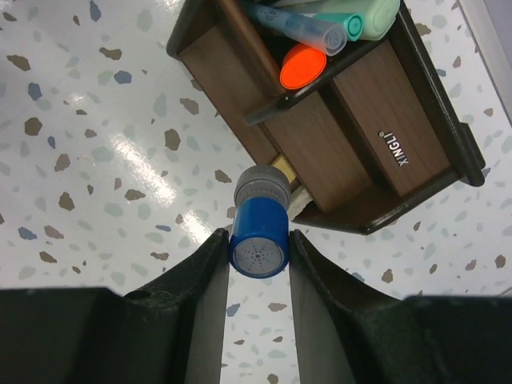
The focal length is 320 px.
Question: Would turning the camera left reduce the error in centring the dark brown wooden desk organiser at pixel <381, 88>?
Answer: no

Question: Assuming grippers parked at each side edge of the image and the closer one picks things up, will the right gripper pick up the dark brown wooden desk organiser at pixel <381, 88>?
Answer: yes

